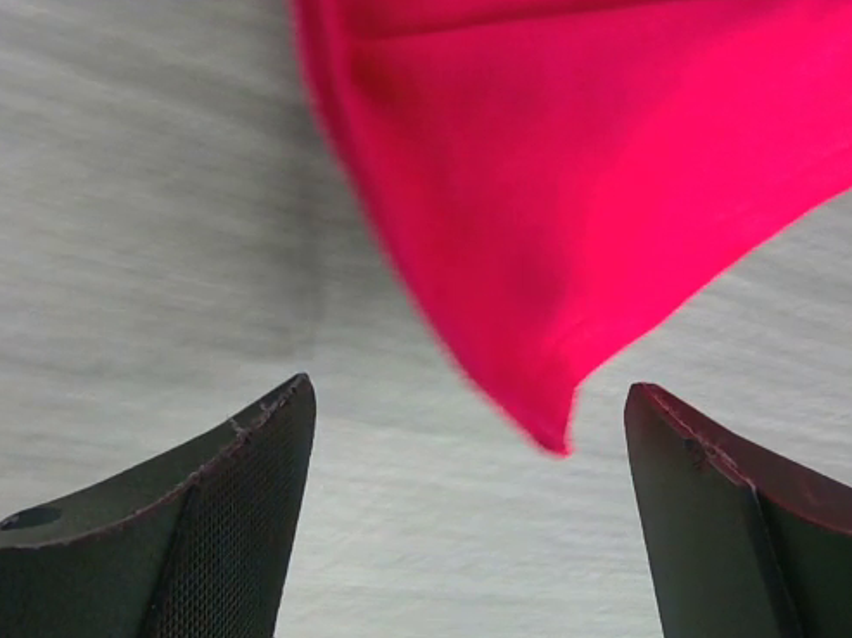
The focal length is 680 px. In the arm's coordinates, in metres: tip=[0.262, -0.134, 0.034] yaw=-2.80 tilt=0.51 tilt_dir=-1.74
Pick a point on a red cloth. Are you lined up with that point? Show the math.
Red cloth: pixel (586, 94)
Where the gripper would land: (460, 365)
Gap right in the image: about 0.031 m
Gap up in the image: about 0.060 m
Image right, in the arm's axes = (cos(yaw), sin(yaw)) = (cos(-2.80), sin(-2.80)) = (-0.942, -0.335)
Image up, in the arm's axes = (-sin(yaw), cos(yaw)) = (0.335, -0.942)
Move = gap right * image right + gap up * image up = 0.031 * (-0.942, -0.335) + 0.060 * (0.335, -0.942) = (-0.009, -0.067) m
Target = tip + move = (0.262, -0.134) + (-0.009, -0.067) = (0.253, -0.201) m
Length of the move = sqrt((-0.009)^2 + (-0.067)^2) = 0.068 m
Lined up (within 0.02 m)? 0.068 >= 0.02, so no
